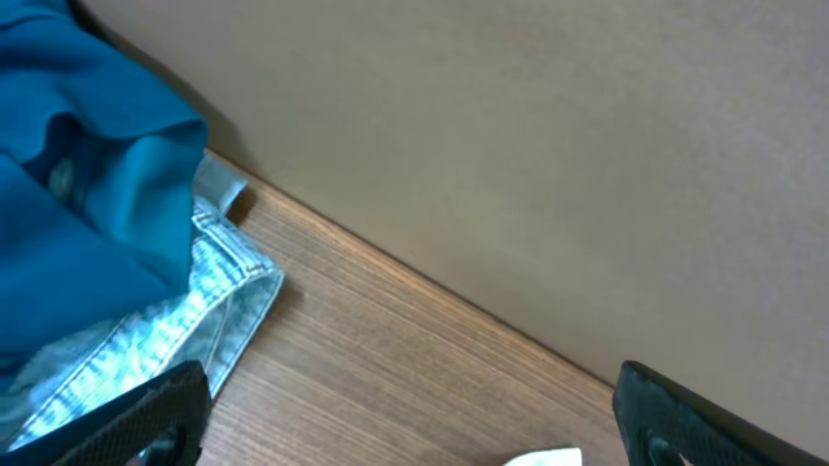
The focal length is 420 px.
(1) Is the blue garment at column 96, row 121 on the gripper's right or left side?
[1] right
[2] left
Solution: 2
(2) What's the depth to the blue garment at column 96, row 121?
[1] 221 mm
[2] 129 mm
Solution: 1
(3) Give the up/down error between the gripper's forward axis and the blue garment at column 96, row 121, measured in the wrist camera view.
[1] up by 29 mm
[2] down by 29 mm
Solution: 1
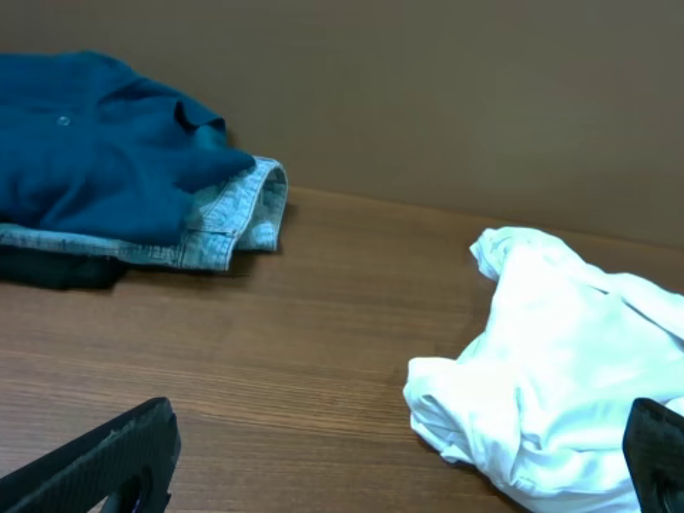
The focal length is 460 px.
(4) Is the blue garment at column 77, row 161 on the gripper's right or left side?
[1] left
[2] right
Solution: 1
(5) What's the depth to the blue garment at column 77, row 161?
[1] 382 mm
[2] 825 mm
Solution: 1
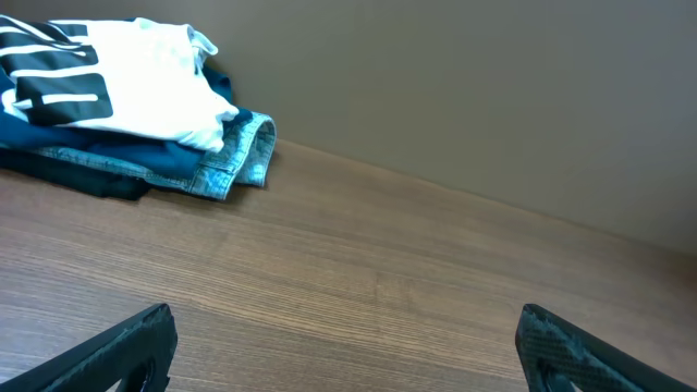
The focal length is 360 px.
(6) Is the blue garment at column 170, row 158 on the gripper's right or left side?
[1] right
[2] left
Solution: 2
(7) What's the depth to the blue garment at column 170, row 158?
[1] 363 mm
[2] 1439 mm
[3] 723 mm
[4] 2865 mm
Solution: 1
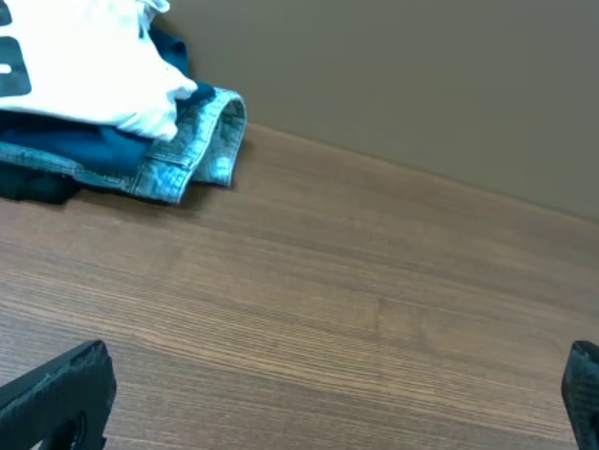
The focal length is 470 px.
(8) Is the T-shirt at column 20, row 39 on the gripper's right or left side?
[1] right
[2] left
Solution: 2
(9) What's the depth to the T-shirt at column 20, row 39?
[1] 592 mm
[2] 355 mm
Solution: 2
